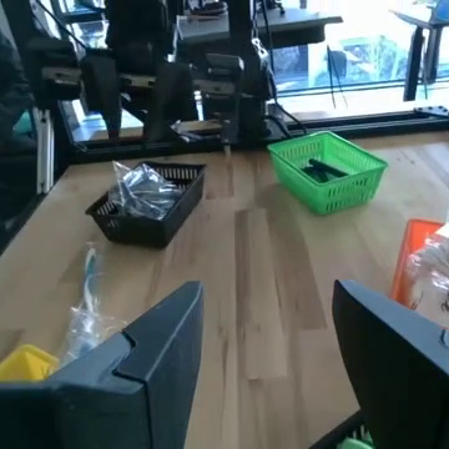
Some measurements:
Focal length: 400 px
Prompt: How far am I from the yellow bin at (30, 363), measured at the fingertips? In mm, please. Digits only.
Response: 285

